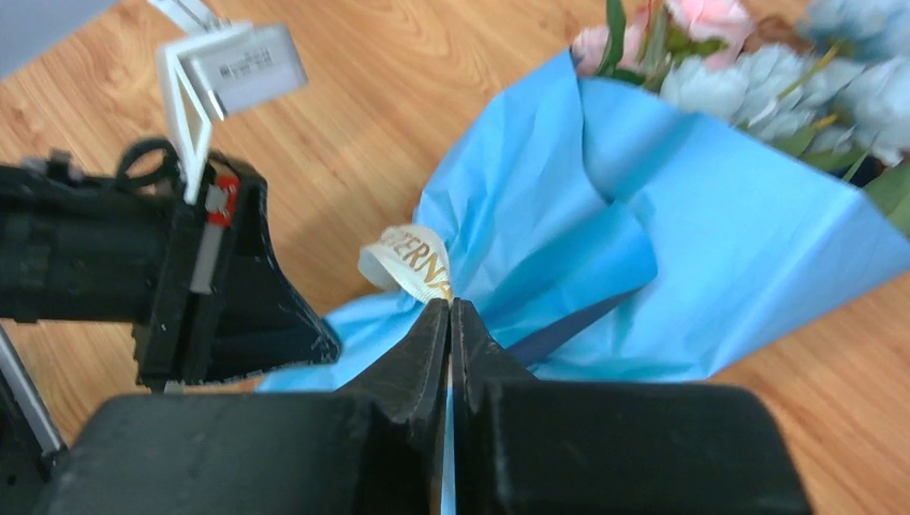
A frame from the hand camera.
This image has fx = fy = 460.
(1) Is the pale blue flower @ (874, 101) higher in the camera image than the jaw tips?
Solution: Yes.
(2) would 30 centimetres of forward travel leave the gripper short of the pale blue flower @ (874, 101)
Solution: No.
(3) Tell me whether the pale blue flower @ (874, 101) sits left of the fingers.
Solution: No.
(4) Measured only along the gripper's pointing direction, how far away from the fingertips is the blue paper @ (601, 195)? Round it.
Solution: The blue paper @ (601, 195): 8 centimetres.
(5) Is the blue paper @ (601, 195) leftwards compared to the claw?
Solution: No.
